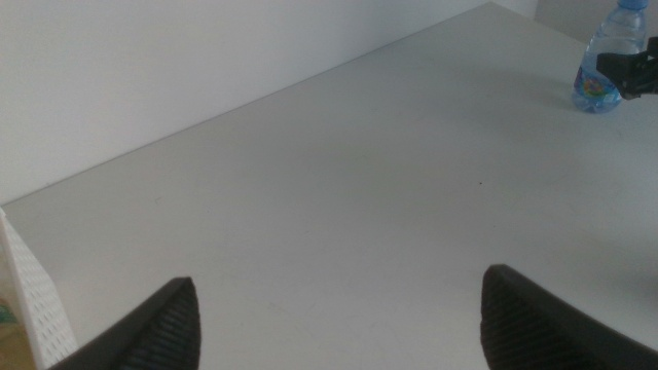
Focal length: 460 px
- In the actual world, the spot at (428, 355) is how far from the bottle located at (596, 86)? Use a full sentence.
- Measured in 3D, the distance from the spot at (428, 355) to the bottle located at (596, 86) is 43.4 cm.
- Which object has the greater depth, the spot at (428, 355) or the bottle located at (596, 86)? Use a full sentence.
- For the spot at (428, 355) versus the bottle located at (596, 86), the deeper object is the bottle located at (596, 86).
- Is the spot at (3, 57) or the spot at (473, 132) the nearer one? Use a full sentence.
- Measured from the camera, the closer of the spot at (3, 57) and the spot at (473, 132) is the spot at (3, 57).
